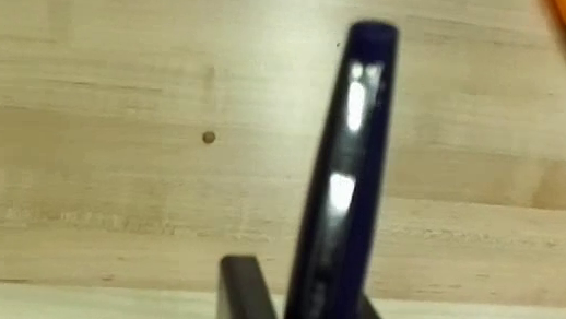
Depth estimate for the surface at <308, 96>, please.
374 mm
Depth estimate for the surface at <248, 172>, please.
369 mm
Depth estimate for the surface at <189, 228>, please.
363 mm
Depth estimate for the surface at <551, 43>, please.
417 mm
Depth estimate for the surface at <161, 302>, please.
364 mm
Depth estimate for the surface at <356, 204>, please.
134 mm
